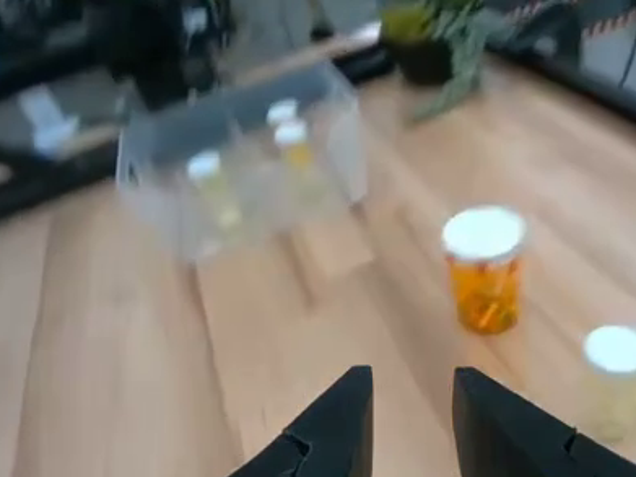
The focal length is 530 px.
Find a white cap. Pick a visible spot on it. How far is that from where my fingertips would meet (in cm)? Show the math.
Where the fingertips would meet: pixel (421, 387), depth ≈ 10.9 cm
White cap: pixel (482, 233), depth ≈ 29.5 cm
Ahead = object depth − fingertip depth = 29.5 − 10.9 = 18.6 cm
Right of the fingertips ≈ 5.2 cm
Down from the fingertips ≈ -5.4 cm
Distance = √(ahead² + right² + down²) = √(18.6² + 5.2² + (-5.4)²) = 20.1 cm
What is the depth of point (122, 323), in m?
0.413
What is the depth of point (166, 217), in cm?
41.0
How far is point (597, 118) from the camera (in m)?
0.481
